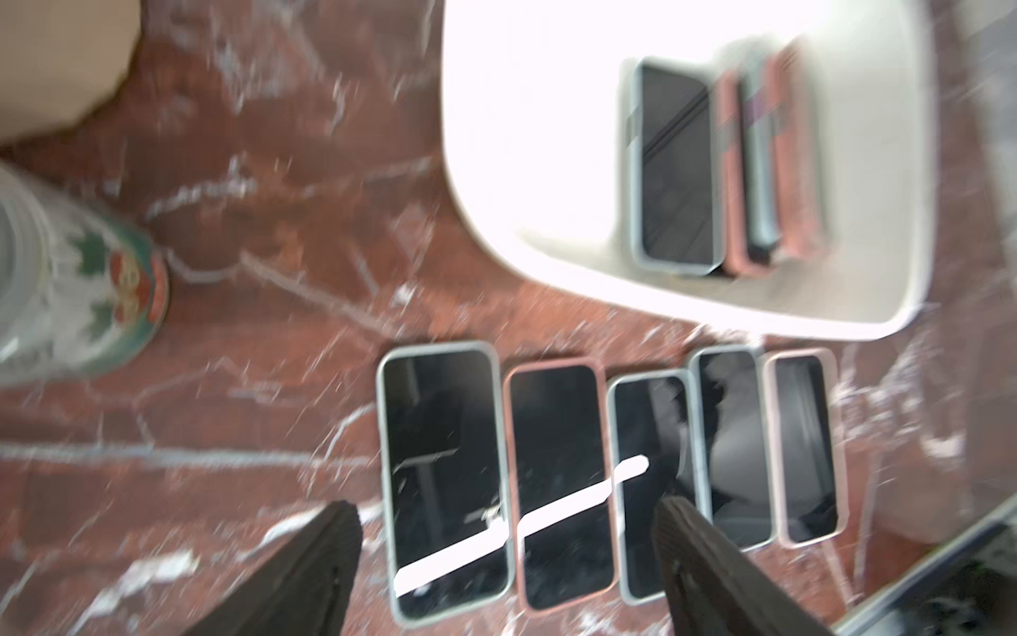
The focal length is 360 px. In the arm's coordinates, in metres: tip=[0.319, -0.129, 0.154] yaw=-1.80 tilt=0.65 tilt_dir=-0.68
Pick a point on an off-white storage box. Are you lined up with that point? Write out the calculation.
Off-white storage box: at (551, 165)
Going straight down, the gripper lands at: (438, 427)
Offset right in the picture ≈ 0.078 m
Offset up in the picture ≈ 0.171 m
Picture right, in the arm's axes = (cos(yaw), sin(yaw)) = (cos(-1.80), sin(-1.80)) = (-0.227, -0.974)
Picture up, in the arm's axes = (-sin(yaw), cos(yaw)) = (0.974, -0.227)
Move = offset right × picture right + offset up × picture up = 0.078 × (-0.227, -0.974) + 0.171 × (0.974, -0.227) = (0.149, -0.115) m
New position = tip + move = (0.319, -0.129) + (0.149, -0.115) = (0.468, -0.244) m
Length of the move = √(0.149² + (-0.115)²) = 0.188 m
Lined up (within 0.02 m)? 0.188 ≥ 0.02, so no
